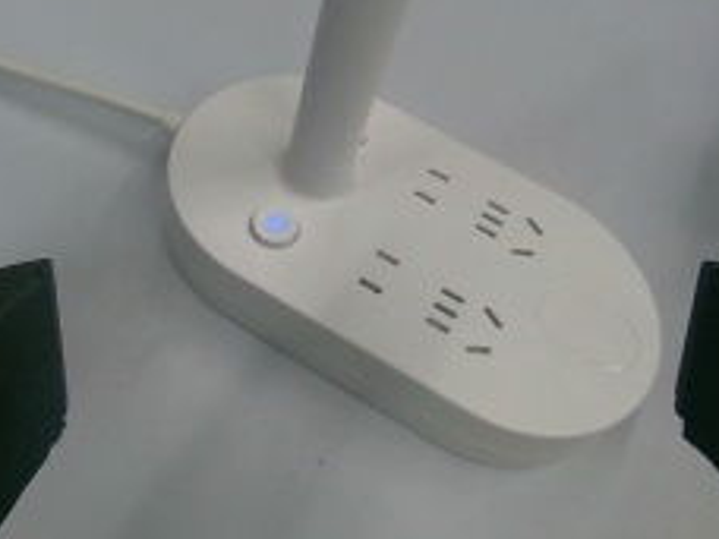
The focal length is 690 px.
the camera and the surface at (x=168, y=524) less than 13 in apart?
Yes

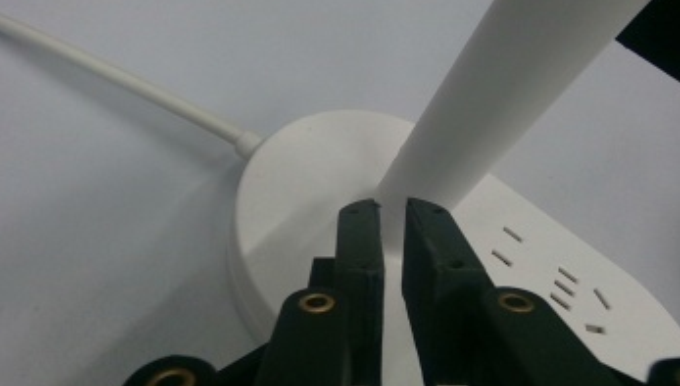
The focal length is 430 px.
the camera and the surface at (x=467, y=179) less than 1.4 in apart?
No

